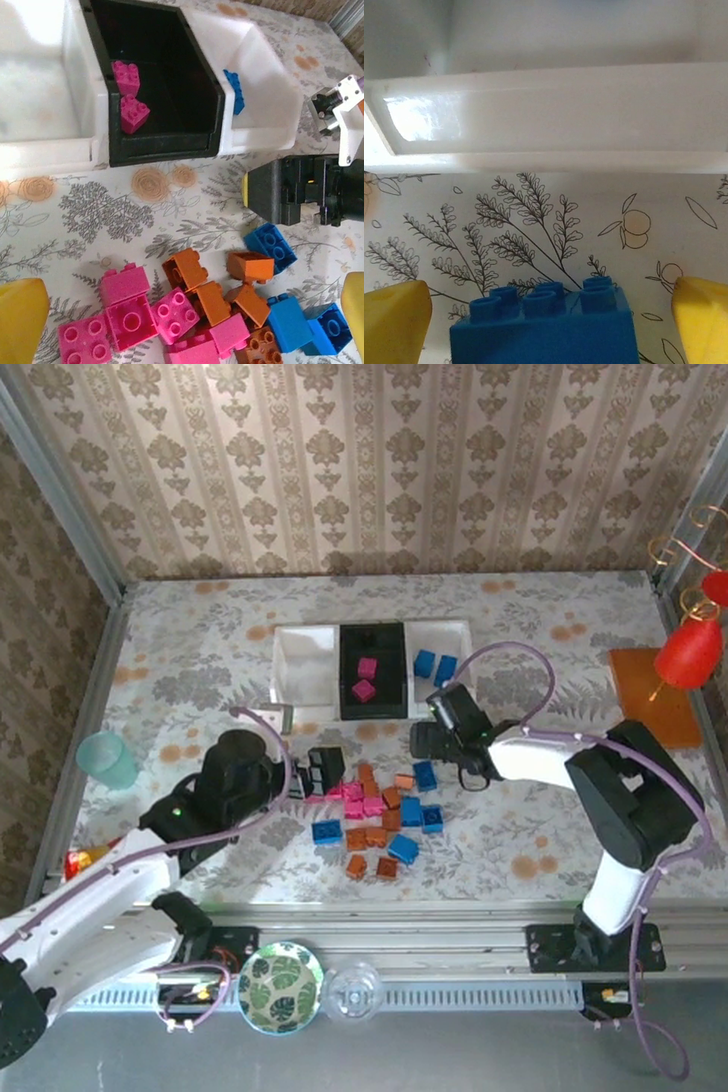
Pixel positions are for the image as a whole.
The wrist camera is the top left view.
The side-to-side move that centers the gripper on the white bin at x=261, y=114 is 3.9 inches to the right.
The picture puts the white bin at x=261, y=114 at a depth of 16.1 inches.
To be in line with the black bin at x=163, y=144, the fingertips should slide 1.1 inches to the left.
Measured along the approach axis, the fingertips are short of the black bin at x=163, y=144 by 8.2 inches.
